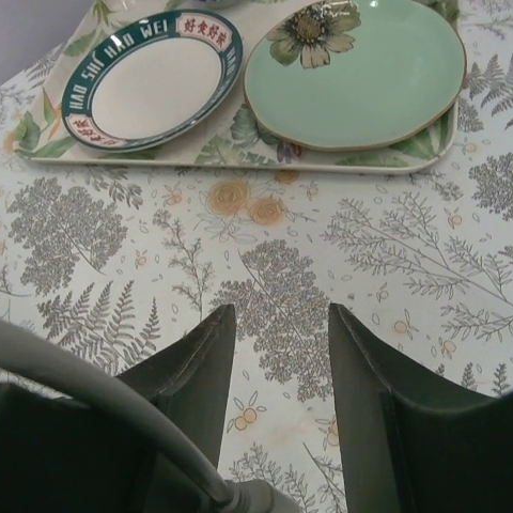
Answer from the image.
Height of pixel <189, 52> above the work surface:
18 mm
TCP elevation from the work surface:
153 mm
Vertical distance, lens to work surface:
291 mm
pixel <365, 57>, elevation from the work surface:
16 mm
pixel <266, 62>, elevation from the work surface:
25 mm
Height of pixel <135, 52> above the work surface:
19 mm
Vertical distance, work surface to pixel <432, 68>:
20 mm
